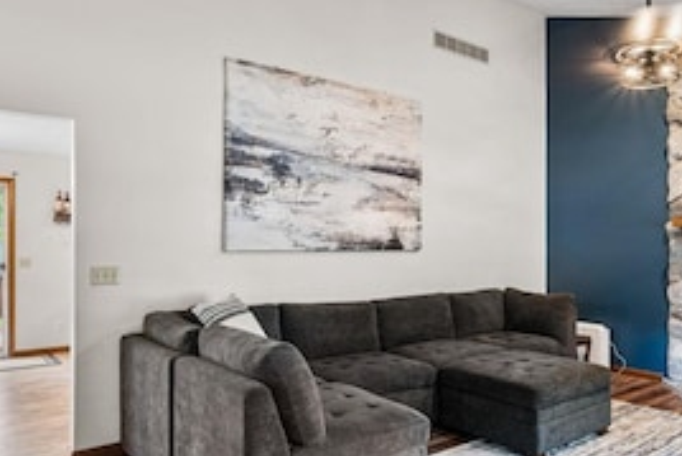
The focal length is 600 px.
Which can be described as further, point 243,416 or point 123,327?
point 123,327

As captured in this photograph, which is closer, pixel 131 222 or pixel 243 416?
pixel 243 416

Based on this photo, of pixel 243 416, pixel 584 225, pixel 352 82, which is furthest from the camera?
pixel 584 225

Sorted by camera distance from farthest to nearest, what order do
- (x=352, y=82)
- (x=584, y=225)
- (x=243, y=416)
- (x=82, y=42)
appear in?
(x=584, y=225)
(x=352, y=82)
(x=82, y=42)
(x=243, y=416)

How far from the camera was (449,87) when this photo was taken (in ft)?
17.1

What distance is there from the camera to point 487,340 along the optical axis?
4.71m

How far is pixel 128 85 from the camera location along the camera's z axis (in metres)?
3.77

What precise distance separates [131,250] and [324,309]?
1306 mm

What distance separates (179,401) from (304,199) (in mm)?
1869

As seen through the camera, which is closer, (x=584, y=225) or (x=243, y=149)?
(x=243, y=149)

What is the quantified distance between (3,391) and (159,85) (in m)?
3.07

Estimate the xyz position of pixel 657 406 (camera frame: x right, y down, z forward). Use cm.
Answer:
(244, 136, 425)

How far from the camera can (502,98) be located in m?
5.62

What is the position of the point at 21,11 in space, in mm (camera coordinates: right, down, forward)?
(-1621, -1135, 3465)

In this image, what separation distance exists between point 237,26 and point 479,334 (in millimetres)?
3002

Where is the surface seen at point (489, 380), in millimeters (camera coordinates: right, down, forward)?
(926, 918, 3507)

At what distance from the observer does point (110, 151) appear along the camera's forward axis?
3.72m

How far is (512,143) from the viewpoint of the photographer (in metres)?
5.70

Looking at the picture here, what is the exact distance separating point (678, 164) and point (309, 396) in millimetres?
4236

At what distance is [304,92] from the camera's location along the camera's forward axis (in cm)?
439

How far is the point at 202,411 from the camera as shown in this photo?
265 cm

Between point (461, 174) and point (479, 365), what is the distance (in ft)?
6.84

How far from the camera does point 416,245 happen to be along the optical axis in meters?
5.00
